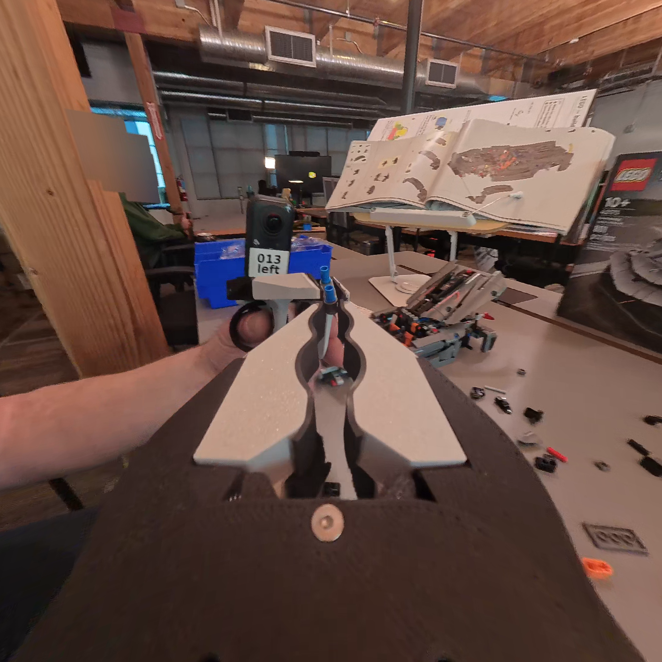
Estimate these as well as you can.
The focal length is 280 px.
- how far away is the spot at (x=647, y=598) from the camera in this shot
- Approx. 0.170 m
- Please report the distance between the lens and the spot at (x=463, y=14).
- Approx. 4.147 m
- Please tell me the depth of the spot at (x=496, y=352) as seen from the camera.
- Approx. 0.419 m
